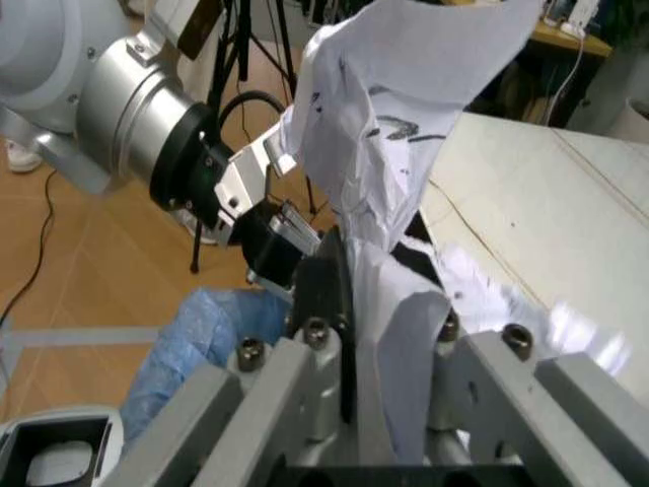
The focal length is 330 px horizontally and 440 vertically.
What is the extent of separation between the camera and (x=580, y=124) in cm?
261.1

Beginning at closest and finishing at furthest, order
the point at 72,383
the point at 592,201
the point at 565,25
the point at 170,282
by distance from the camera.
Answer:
the point at 592,201 < the point at 72,383 < the point at 170,282 < the point at 565,25

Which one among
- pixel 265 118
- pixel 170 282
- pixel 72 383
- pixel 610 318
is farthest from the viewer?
pixel 265 118

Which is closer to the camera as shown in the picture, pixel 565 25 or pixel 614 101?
pixel 565 25

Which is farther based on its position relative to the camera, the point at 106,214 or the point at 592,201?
the point at 106,214

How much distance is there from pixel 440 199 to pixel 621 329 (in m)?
0.24

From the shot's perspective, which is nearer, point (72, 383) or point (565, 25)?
point (72, 383)

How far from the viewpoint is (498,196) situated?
500 millimetres

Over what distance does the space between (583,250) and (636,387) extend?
17.0 cm

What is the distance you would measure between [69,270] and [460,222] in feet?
4.28

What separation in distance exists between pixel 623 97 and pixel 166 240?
3097 mm

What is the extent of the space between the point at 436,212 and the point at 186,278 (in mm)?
1050

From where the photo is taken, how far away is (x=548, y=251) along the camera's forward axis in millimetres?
444

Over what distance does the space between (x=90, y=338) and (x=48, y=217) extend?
0.50m

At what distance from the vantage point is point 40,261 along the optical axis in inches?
45.65

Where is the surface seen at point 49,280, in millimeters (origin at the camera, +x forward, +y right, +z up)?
(1128, -934, -88)

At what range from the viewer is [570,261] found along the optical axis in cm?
44.0

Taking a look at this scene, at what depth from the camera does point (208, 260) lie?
1326 mm

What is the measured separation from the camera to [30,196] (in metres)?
1.31

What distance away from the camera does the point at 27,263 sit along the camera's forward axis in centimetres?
114.4

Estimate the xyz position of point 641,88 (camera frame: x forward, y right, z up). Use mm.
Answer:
(2258, 2229, 820)

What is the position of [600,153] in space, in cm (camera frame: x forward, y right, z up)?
(67.4, 58.3, 14.4)

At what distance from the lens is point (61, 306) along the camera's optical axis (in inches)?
42.62
